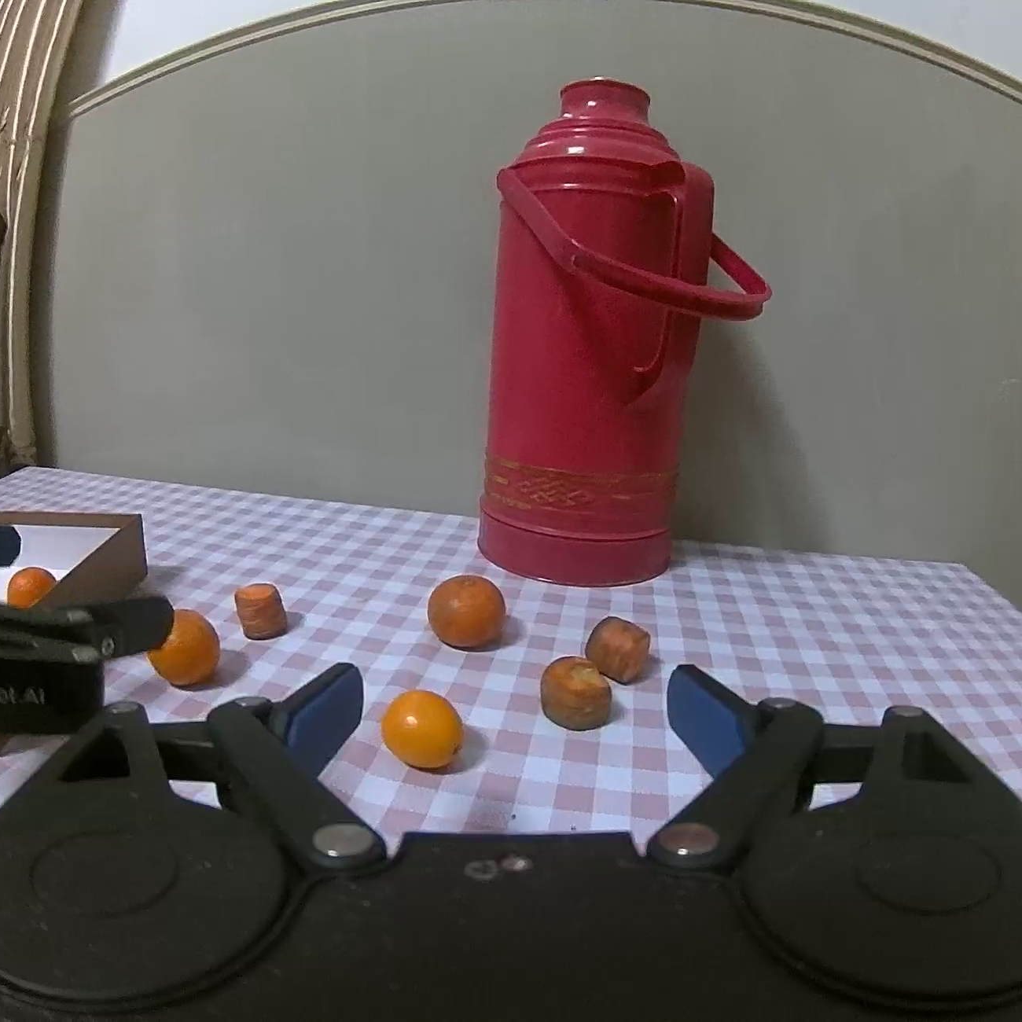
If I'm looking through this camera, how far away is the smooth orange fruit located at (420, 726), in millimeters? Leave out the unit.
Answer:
216
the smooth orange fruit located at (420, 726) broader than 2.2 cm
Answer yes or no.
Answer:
yes
